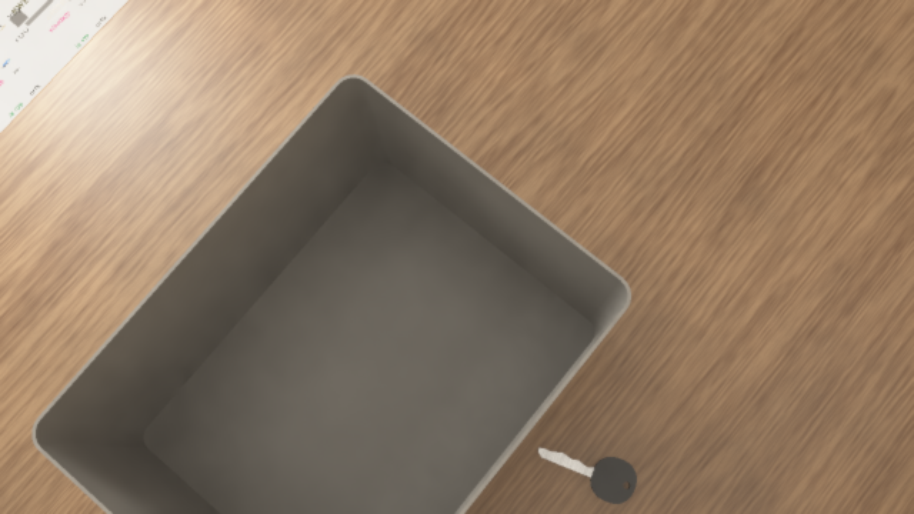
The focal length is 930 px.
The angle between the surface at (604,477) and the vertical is 90 deg.
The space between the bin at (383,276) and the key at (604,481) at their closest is 12 mm.
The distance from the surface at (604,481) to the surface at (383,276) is 167 mm.
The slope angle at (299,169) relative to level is 90 deg.
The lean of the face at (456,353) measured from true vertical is 90 deg.
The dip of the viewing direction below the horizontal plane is 78 deg.
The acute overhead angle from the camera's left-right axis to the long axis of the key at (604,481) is 22 deg.
